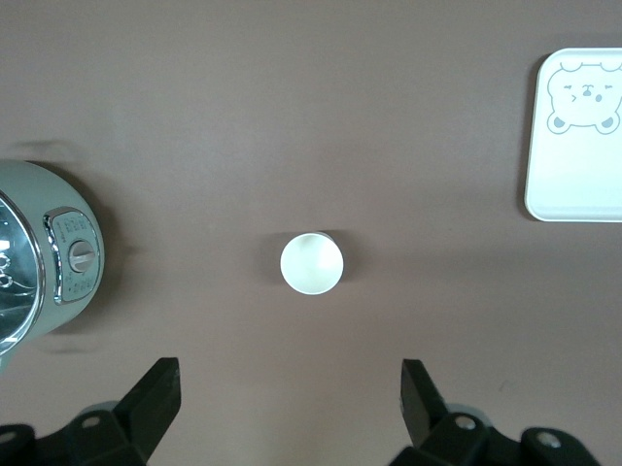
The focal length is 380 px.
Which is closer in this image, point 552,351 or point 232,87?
point 232,87

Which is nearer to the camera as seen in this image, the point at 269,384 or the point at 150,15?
the point at 150,15

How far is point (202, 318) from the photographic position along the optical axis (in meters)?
0.571

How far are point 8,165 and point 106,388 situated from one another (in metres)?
0.361

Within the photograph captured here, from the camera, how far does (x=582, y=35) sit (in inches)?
18.87

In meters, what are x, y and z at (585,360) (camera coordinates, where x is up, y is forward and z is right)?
(-0.183, 0.554, 0.403)

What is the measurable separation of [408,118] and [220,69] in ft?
0.864

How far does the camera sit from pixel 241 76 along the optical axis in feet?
1.664

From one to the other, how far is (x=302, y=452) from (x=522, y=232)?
0.477 meters

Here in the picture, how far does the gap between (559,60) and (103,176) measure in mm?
638

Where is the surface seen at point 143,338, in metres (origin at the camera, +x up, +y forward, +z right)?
(-0.157, 0.581, -0.265)

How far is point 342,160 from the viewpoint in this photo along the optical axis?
1.708 feet

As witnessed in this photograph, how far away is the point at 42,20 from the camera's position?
1.660ft

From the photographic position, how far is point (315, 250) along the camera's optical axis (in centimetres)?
50.2

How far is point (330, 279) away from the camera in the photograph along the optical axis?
478 mm

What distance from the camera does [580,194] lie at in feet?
1.672

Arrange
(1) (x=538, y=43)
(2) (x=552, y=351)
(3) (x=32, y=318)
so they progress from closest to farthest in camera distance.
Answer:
(3) (x=32, y=318) → (1) (x=538, y=43) → (2) (x=552, y=351)

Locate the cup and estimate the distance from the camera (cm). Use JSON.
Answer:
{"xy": [311, 263], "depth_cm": 50.5}
